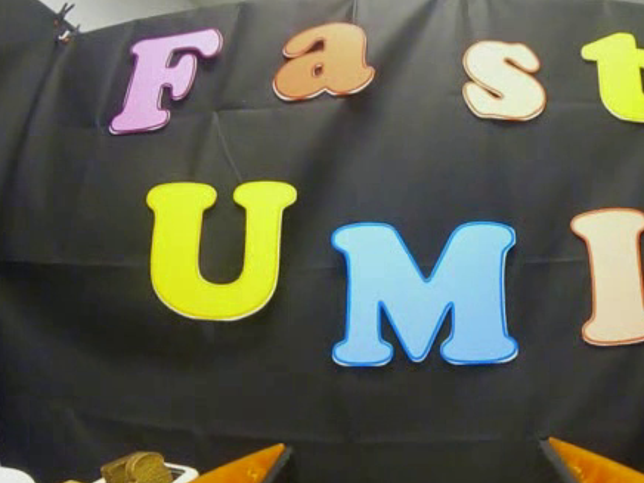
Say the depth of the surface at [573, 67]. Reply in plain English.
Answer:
The surface at [573, 67] appears at a camera distance of 93.9 centimetres.
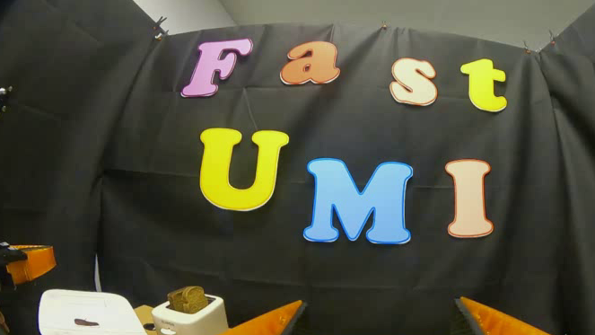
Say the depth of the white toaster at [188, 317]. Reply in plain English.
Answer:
The white toaster at [188, 317] appears at a camera distance of 54.0 centimetres.
